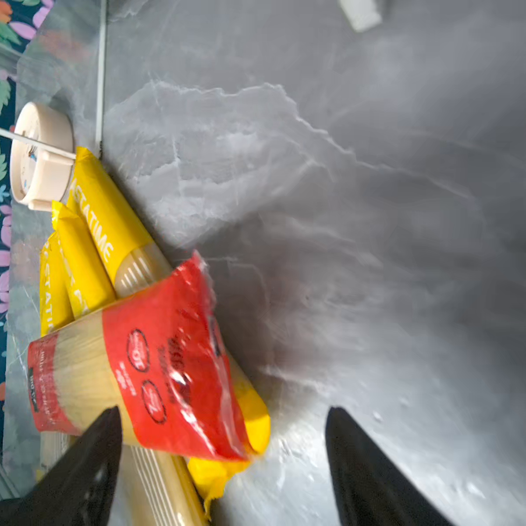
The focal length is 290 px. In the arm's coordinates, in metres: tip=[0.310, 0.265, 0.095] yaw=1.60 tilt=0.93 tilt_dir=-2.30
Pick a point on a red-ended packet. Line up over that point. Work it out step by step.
Red-ended packet: pixel (141, 357)
Spot straight below the gripper: (324, 371)
Gap right in the picture ≈ -0.065 m
Gap up in the picture ≈ 0.009 m
Picture right, in the arm's axes = (cos(yaw), sin(yaw)) = (cos(1.60), sin(1.60)) = (-0.029, 1.000)
Picture up, in the arm's axes = (-sin(yaw), cos(yaw)) = (-1.000, -0.029)
Move = gap right × picture right + gap up × picture up = -0.065 × (-0.029, 1.000) + 0.009 × (-1.000, -0.029) = (-0.007, -0.065) m
Target = tip + move = (0.310, 0.265) + (-0.007, -0.065) = (0.303, 0.200) m
Distance to move = √((-0.007)² + (-0.065)²) = 0.065 m
Already lined up (within 0.02 m)? 0.065 ≥ 0.02, so no
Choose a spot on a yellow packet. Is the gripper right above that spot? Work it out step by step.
Yellow packet: pixel (91, 294)
Spot straight below the gripper: (324, 371)
Gap right in the picture ≈ -0.166 m
Gap up in the picture ≈ 0.037 m
Picture right, in the arm's axes = (cos(yaw), sin(yaw)) = (cos(1.60), sin(1.60)) = (-0.029, 1.000)
Picture up, in the arm's axes = (-sin(yaw), cos(yaw)) = (-1.000, -0.029)
Move = gap right × picture right + gap up × picture up = -0.166 × (-0.029, 1.000) + 0.037 × (-1.000, -0.029) = (-0.032, -0.167) m
Target = tip + move = (0.310, 0.265) + (-0.032, -0.167) = (0.278, 0.098) m
Distance to move = √((-0.032)² + (-0.167)²) = 0.170 m
Lined up (within 0.02 m)? 0.170 ≥ 0.02, so no
